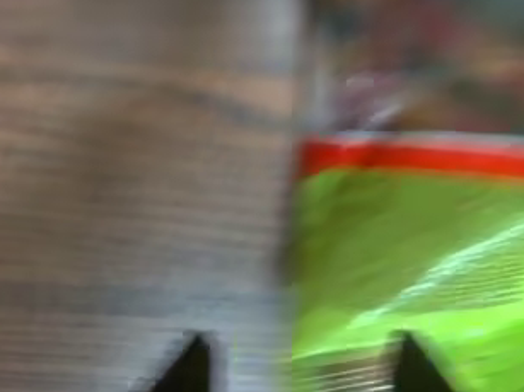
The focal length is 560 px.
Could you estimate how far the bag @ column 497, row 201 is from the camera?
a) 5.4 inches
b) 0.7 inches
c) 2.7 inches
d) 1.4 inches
a) 5.4 inches
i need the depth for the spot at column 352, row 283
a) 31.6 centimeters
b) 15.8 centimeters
b) 15.8 centimeters
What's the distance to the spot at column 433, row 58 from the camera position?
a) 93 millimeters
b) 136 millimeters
b) 136 millimeters
